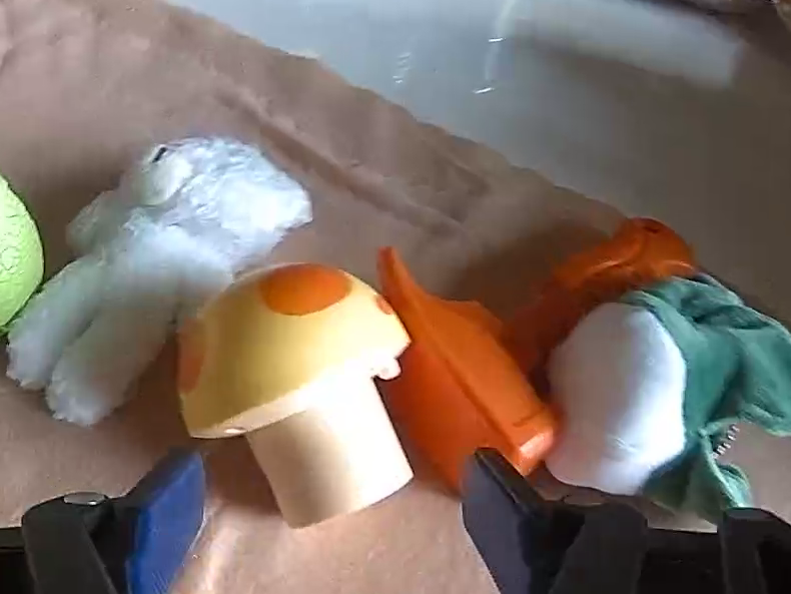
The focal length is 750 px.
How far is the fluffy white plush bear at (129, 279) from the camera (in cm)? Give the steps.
Physical size: about 11.3 cm
Endpoints: (21, 385), (260, 152)
Size in the image = sqrt((260 - 21)^2 + (385 - 152)^2) = 334 px
Depth = focal length * physical size / size in the image = 750 * 11.3 / 334 = 25.4 cm
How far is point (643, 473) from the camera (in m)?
0.199
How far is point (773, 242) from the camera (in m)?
0.322
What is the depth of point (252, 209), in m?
0.247
